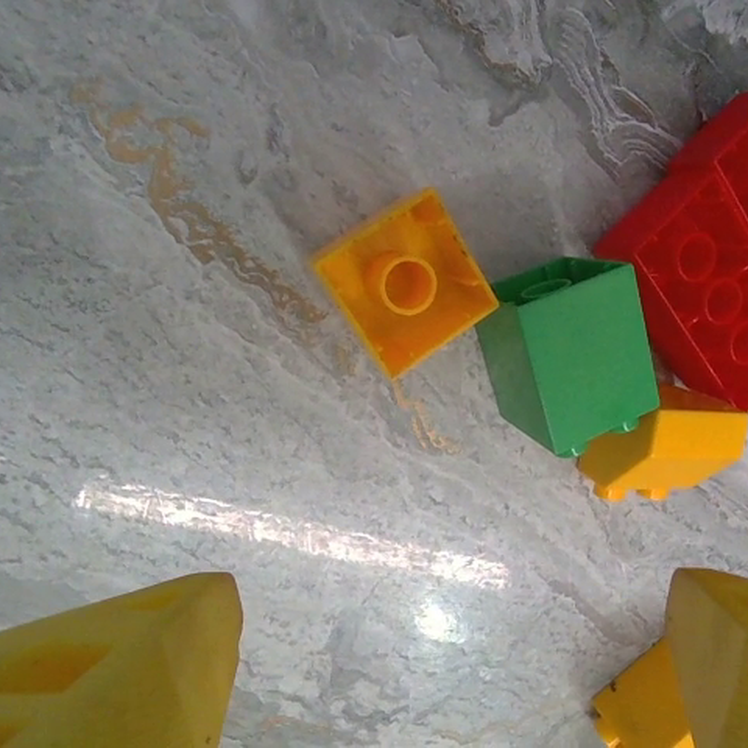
Q1. A mislabeled point sits on the small green studded plastic brick at column 564, row 343 although it was supposed to mark the yellow plastic brick at column 401, row 273. Is the mistake an offset to the left or right?
A1. Right

Q2. If this photo were rotated a full 360 degrees, would the yellow plastic brick at column 401, row 273 end up to the left or right of the small green studded plastic brick at column 564, row 343?
A2. Left

